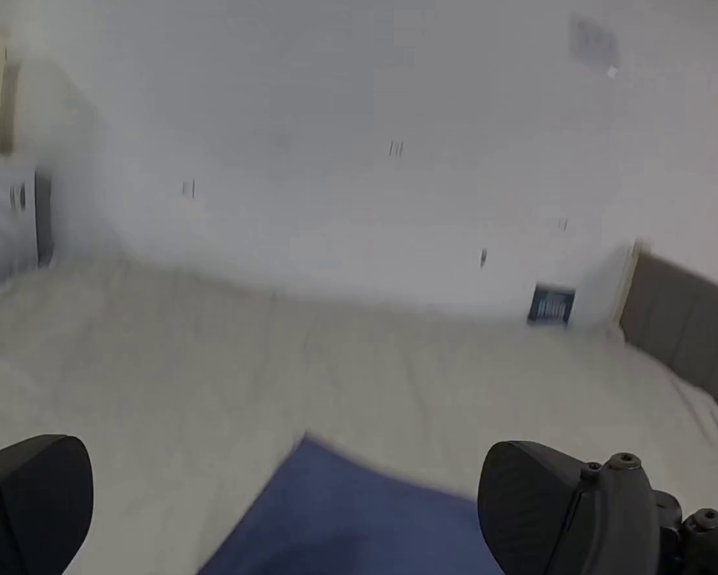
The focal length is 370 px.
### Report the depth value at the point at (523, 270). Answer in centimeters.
Looks like 120.8 centimeters.

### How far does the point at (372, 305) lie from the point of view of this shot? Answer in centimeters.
The point at (372, 305) sits about 111.6 centimeters away.

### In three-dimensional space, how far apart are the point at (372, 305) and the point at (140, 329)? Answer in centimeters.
Somewhere around 65.6 centimeters.

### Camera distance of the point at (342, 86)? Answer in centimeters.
100.8 centimeters or so.

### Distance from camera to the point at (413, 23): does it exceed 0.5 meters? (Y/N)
Y

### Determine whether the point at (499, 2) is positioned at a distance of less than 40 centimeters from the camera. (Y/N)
N

